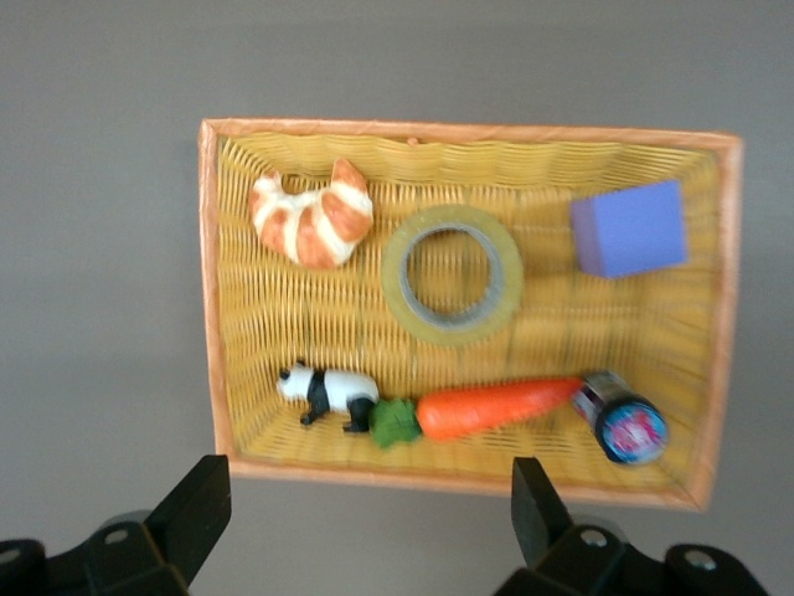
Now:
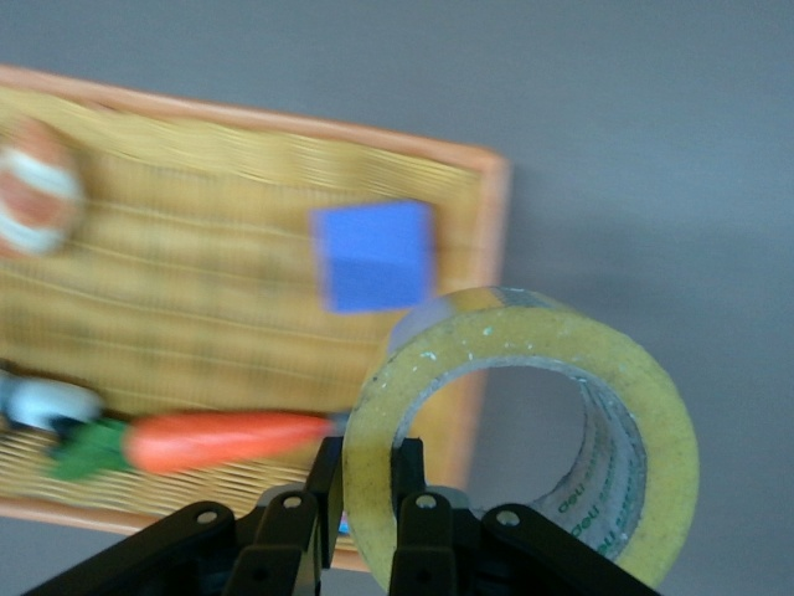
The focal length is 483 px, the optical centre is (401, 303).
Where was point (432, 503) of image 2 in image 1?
on the gripper
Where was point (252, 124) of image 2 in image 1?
[535, 138]
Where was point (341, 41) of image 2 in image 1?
[564, 73]
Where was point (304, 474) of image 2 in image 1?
[554, 434]
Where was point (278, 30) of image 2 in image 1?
[514, 72]
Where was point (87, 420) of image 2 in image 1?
[376, 401]
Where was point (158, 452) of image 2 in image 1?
[442, 420]
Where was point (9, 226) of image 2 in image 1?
[335, 242]
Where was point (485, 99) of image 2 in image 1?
[684, 102]
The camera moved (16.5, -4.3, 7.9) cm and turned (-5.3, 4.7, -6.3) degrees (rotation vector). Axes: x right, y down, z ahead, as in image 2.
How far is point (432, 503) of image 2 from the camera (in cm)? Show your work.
Match in image 1: it moves with the camera, so can't triangulate
Depth by eye ≈ 11.7 cm
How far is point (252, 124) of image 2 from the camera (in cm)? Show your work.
Match in image 1: (535, 138)
Lens distortion: small
Corrected for the turn = (535, 138) rotated by (5.3, -4.7, 6.3) degrees = (517, 105)
Shift in x = 517 − 252 = 265 px
Pixels from centre = 517 − 401 = 116 px
Depth = (focal length × move right − pixels from centre × move ahead) ÷ shift = (483 × 16.5 − 116 × 7.9) ÷ 265 = (7969.5 − 916.4) ÷ 265 = 7053.1 ÷ 265 = 26.6 cm
